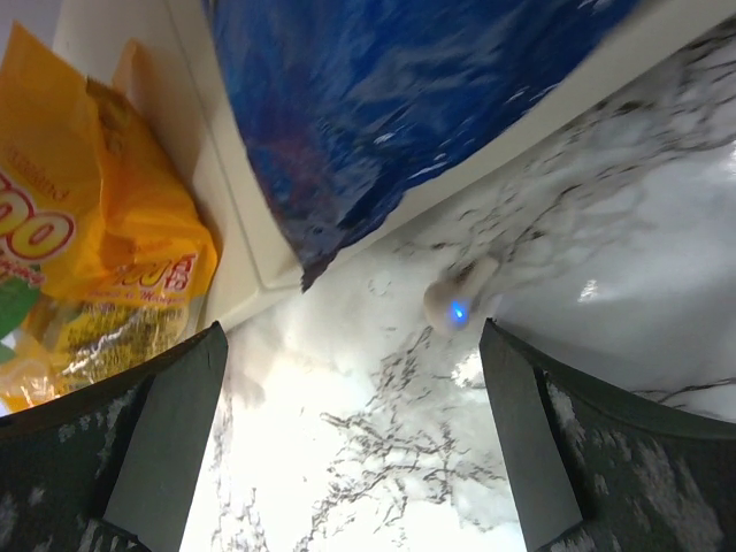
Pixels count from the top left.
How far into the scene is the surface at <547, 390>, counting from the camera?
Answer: 9.5 centimetres
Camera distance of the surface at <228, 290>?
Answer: 20.9 centimetres
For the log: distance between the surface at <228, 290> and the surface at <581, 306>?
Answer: 15.0 centimetres
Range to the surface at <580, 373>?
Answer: 10.0 centimetres
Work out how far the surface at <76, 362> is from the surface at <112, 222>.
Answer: 6.8 centimetres
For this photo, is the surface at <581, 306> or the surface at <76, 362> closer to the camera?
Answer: the surface at <581, 306>
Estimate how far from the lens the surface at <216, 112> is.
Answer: 19.3 centimetres
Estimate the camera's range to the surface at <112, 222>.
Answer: 18.2 centimetres
